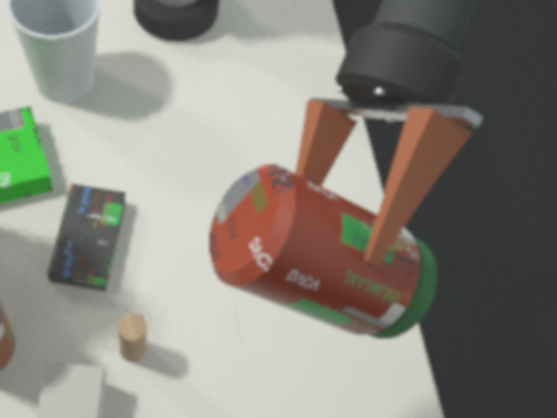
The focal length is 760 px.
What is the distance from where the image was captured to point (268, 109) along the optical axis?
0.773 m

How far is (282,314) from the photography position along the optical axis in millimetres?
669

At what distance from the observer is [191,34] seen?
31.11 inches

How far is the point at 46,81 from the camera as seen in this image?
2.308 feet

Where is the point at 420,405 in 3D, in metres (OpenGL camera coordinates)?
(0.113, -0.160, -0.651)

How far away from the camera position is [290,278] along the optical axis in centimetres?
39.5

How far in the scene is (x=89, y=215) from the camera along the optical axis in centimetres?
66.1

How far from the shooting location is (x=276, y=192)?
0.393 metres

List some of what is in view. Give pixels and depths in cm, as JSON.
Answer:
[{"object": "cylinder", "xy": [132, 336], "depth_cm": 57.7}]

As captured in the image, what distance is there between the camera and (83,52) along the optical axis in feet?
2.223

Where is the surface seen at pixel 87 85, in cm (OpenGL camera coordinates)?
(-18.8, 12.2, -73.6)
